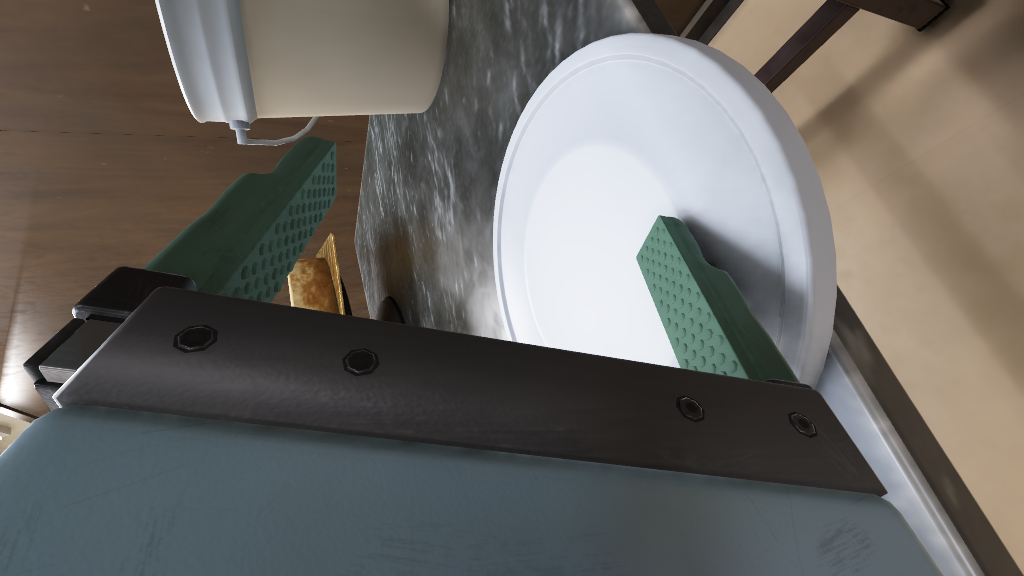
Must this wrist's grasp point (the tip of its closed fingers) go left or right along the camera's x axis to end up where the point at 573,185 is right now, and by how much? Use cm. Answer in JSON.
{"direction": "right", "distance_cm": 3.4}

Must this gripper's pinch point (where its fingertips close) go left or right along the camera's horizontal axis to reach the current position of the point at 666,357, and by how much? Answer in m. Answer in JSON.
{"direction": "right", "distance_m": 0.065}

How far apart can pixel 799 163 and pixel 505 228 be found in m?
0.178

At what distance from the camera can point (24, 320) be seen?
1310 mm

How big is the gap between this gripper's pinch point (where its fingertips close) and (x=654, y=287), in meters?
0.060

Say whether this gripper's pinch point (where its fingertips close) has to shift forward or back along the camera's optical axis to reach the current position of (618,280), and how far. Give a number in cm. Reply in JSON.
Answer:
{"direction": "forward", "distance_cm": 3.9}

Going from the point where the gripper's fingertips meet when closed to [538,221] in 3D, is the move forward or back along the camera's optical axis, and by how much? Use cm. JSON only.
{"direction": "forward", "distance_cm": 9.1}

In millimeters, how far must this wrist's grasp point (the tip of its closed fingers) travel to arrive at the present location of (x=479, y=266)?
198

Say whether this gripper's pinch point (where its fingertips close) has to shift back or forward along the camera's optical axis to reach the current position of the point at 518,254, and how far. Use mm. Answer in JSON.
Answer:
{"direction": "forward", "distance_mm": 116}

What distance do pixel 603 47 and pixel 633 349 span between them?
0.127 metres

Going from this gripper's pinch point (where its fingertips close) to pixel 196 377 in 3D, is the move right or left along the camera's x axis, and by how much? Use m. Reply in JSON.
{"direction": "left", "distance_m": 0.034}

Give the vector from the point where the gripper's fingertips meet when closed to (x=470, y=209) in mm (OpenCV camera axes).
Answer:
(-30, -35, 198)

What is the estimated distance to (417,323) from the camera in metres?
0.540

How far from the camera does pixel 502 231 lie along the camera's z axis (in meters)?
0.281

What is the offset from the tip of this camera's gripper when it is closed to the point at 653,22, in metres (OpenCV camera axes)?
(0.062, -0.080, 0.025)

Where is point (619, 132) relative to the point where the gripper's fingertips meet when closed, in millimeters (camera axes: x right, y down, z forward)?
(48, -35, 27)

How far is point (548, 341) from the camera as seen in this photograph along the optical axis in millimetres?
248

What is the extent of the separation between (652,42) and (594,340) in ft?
0.417

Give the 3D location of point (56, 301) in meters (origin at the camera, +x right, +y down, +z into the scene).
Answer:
(-1.358, 0.040, 1.276)

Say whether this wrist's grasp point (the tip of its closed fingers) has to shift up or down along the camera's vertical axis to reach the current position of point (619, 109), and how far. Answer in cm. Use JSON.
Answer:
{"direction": "up", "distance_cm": 4.4}
